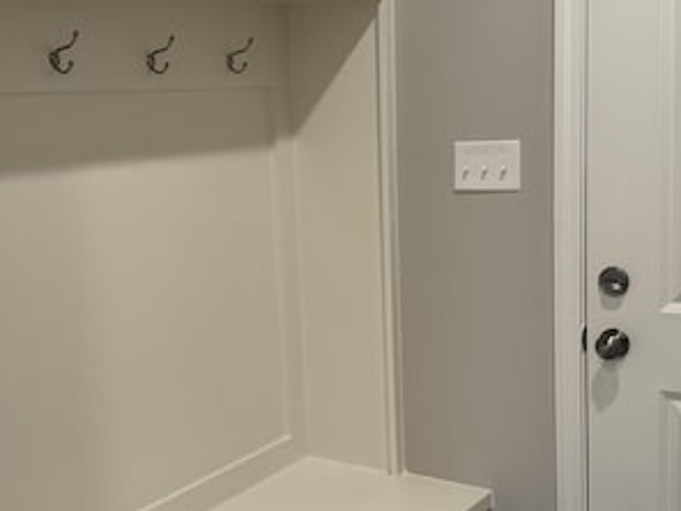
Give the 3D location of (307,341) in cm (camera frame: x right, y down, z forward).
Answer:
(-9, 22, 260)

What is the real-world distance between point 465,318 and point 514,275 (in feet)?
0.54

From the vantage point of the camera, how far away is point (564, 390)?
229 cm

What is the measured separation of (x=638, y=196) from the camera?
2.14 meters

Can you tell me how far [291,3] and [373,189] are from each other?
0.48 meters

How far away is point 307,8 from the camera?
2.46 meters

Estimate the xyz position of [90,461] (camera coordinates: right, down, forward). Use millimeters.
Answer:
(-500, 413, 2024)

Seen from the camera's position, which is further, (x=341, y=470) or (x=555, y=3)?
(x=341, y=470)

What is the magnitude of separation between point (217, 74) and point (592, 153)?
818 millimetres

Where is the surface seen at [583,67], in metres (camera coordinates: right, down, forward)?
(0.49, -0.38, 2.17)

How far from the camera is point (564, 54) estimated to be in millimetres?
2174

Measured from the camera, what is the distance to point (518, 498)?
241 centimetres

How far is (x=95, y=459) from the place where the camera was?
203 cm

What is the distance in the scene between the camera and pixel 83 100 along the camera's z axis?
1977 mm

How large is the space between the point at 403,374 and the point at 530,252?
0.45 metres

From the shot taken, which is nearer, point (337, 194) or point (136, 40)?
point (136, 40)

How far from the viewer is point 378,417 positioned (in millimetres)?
2531

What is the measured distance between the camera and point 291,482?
8.19ft

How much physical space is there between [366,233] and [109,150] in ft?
2.27

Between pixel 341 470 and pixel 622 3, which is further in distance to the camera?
pixel 341 470

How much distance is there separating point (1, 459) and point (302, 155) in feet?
3.50
